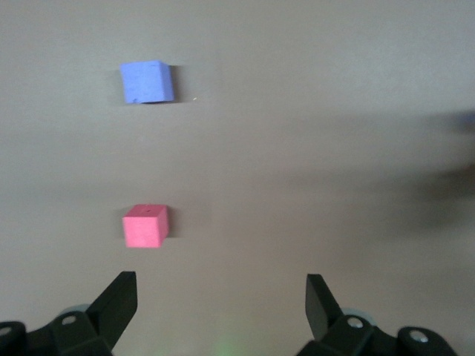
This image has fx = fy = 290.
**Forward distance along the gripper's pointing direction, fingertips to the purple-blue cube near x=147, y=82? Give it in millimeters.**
about 288 mm

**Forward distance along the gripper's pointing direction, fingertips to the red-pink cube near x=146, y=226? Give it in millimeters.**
about 334 mm

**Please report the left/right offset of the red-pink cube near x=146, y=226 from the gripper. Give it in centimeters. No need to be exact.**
left by 15 cm

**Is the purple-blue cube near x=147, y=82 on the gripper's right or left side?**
left

